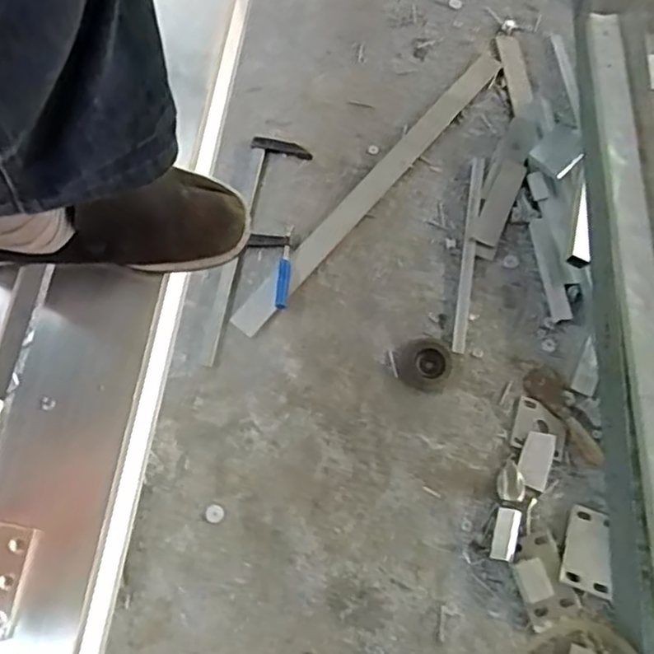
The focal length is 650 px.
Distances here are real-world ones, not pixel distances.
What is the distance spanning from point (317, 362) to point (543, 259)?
49.2 centimetres

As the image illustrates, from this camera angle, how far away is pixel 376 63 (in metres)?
1.380

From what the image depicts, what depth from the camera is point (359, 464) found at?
1096mm

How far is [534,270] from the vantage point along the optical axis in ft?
4.114

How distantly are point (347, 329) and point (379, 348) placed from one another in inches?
2.66

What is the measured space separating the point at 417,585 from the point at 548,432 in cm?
35.2

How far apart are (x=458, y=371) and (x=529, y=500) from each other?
0.248 meters

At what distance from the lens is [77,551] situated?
0.509m

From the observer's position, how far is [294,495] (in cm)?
106.6

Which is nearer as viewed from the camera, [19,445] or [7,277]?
[19,445]

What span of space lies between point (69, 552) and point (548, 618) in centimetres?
81.0

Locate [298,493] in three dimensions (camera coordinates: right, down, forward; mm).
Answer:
(-47, 275, 1068)

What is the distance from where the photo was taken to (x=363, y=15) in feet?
4.611

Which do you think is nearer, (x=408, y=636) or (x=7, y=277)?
(x=7, y=277)

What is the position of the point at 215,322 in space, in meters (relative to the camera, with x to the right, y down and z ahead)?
(-0.200, -0.008, 1.161)

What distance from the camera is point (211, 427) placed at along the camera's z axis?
1.095 meters

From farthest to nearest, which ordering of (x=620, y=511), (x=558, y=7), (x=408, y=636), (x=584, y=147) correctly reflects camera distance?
(x=558, y=7), (x=584, y=147), (x=408, y=636), (x=620, y=511)

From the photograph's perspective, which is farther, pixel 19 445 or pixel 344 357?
pixel 344 357

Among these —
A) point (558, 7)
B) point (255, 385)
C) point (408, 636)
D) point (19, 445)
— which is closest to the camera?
point (19, 445)

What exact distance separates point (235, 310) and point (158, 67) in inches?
30.85

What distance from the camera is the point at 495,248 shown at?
126.5 cm

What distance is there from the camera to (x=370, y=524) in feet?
3.490

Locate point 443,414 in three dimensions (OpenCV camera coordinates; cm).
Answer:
(20.4, 15.3, 113.1)
